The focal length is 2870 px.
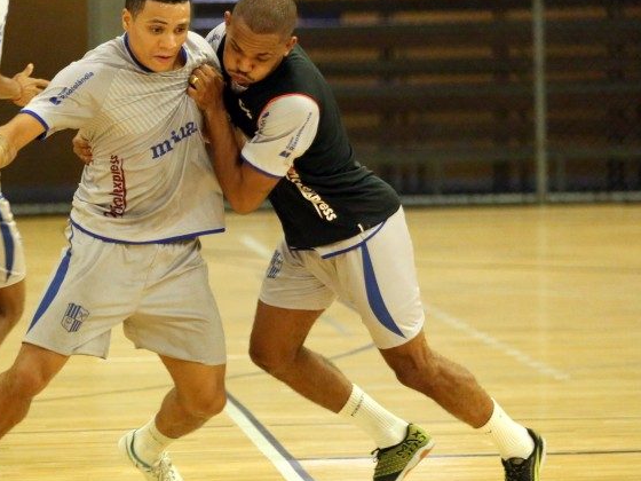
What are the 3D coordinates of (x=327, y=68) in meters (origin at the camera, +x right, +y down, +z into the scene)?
(0.08, -1.91, 31.77)

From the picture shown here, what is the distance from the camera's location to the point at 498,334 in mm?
15006

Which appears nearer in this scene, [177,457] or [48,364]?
[48,364]

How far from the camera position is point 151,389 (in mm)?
12656

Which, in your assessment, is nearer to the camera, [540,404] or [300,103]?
[300,103]

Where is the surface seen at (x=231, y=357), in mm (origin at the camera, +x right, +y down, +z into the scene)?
(-436, 577, 14103)

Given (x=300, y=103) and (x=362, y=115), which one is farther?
(x=362, y=115)

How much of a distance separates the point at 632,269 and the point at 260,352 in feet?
37.7

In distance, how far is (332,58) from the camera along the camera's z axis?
105 ft

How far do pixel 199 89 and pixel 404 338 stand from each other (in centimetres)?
98

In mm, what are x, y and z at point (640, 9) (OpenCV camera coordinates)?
(3660, -2639, 32827)

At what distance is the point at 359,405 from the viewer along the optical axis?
857 centimetres

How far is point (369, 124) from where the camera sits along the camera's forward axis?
1257 inches

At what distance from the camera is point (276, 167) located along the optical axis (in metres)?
7.58

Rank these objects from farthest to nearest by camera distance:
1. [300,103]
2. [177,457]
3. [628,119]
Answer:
[628,119] → [177,457] → [300,103]

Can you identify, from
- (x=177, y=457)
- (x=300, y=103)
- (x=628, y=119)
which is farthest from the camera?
(x=628, y=119)

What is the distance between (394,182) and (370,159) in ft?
4.82

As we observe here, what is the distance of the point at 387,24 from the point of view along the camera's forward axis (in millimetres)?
31756

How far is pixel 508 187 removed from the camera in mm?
31329

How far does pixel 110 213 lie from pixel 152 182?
0.54 feet

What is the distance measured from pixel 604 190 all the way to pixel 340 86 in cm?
310

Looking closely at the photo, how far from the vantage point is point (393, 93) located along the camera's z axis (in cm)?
3148

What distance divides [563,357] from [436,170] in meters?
16.8
